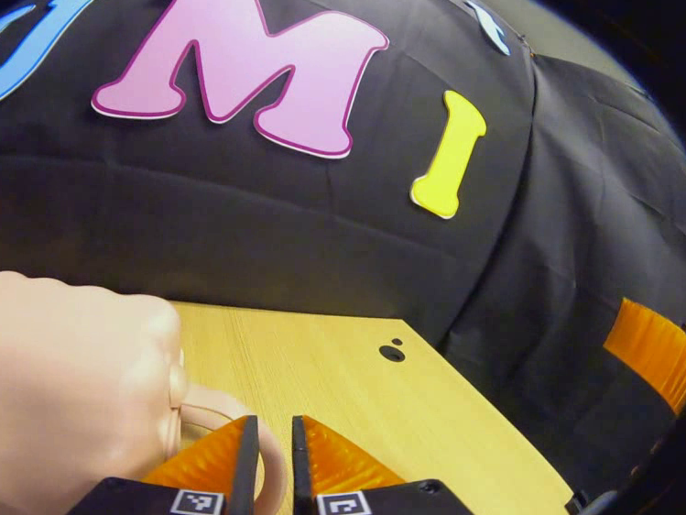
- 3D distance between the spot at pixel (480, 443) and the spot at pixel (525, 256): 57 cm.
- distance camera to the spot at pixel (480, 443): 35 cm.
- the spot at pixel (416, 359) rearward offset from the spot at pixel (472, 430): 16 cm.
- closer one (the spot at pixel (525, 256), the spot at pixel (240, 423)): The spot at pixel (240, 423).
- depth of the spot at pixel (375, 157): 44 cm.
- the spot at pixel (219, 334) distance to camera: 41 cm.
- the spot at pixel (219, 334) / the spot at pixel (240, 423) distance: 34 cm.
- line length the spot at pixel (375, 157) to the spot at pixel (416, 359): 43 cm.
